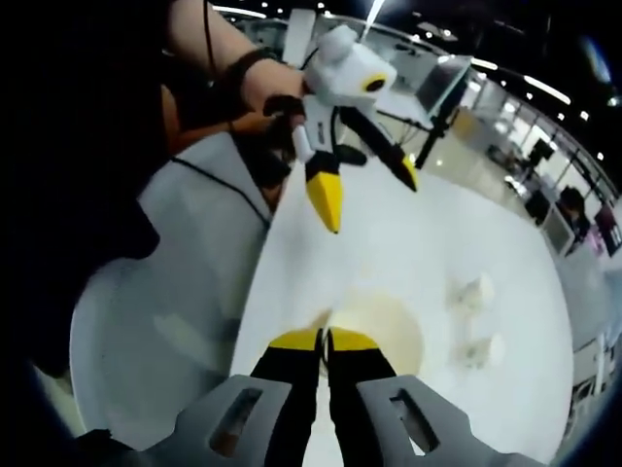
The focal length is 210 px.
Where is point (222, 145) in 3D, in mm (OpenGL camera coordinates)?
(-133, 121, -233)

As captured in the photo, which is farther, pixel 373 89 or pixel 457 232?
pixel 457 232

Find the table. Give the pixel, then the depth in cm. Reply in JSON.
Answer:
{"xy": [371, 202], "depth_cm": 42.0}

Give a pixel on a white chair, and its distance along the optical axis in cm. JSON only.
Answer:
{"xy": [165, 292], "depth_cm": 16.5}

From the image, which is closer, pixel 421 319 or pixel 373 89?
pixel 373 89

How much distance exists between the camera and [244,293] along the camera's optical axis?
0.282 meters

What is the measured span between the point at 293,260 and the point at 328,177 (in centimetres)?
16.8

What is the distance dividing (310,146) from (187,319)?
229 millimetres

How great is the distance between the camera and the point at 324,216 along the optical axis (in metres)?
0.173

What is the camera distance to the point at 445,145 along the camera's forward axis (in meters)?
3.168

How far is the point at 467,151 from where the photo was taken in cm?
340.5

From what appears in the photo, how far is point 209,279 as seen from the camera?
0.228m

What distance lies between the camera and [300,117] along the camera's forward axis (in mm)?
174

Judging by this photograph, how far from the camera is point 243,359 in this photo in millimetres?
207

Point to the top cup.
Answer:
[381,329]

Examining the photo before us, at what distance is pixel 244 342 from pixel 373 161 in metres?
0.515

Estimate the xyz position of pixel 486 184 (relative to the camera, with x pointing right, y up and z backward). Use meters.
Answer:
(2.873, 0.913, -2.681)

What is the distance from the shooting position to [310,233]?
1.130 ft

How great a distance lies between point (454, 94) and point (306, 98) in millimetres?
583

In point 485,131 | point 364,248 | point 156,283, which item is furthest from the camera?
point 485,131
